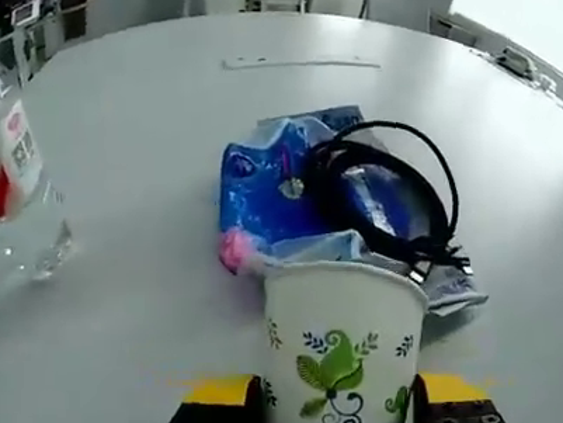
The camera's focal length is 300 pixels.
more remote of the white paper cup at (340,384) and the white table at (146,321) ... The white table
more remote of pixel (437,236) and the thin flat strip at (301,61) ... The thin flat strip at (301,61)
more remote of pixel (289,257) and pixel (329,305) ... Pixel (289,257)
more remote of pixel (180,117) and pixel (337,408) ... Pixel (180,117)
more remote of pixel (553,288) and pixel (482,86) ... Pixel (482,86)
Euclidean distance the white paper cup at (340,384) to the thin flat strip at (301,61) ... 48 cm
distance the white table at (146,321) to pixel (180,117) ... 22 cm
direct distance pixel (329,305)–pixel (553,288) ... 23 cm
